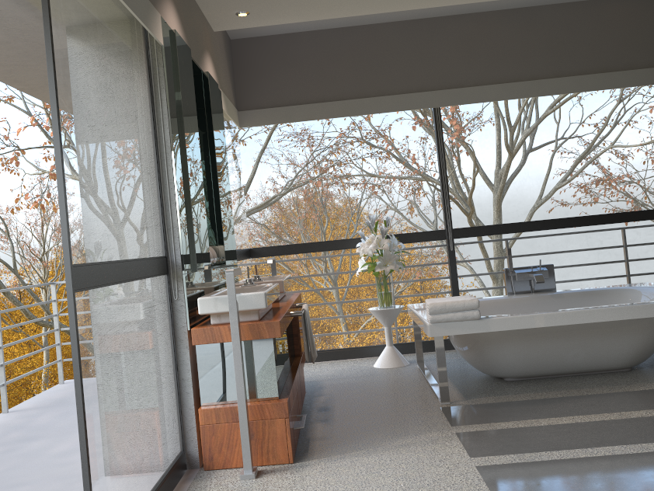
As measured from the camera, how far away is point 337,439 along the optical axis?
3790 mm

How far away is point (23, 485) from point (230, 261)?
6.39ft

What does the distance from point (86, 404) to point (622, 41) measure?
5.46 m

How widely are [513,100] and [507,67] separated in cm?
196

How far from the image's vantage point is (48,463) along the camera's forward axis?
383 cm

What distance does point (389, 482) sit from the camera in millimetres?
3057

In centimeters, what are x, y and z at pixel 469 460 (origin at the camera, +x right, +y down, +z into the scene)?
(66, 100, 326)

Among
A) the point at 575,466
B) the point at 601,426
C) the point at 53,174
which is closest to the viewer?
the point at 575,466

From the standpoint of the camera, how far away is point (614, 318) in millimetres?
4309

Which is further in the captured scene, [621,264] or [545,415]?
[621,264]

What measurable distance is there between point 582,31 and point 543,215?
2.25 metres

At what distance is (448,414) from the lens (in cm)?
409

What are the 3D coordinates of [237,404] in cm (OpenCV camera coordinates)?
(-45, 80, 348)

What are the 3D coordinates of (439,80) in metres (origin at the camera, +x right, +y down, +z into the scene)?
(1.01, -1.49, 6.19)

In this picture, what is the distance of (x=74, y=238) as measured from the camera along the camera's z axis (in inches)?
115

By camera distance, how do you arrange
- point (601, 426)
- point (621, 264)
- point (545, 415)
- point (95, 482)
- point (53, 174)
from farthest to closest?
point (53, 174) → point (621, 264) → point (95, 482) → point (545, 415) → point (601, 426)

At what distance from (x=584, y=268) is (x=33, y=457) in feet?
19.6

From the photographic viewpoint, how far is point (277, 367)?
358 cm

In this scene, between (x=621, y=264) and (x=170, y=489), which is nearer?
(x=170, y=489)

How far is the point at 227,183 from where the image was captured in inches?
198

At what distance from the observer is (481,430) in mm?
3723

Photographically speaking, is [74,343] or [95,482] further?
[95,482]

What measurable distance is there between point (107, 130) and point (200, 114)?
3.06ft
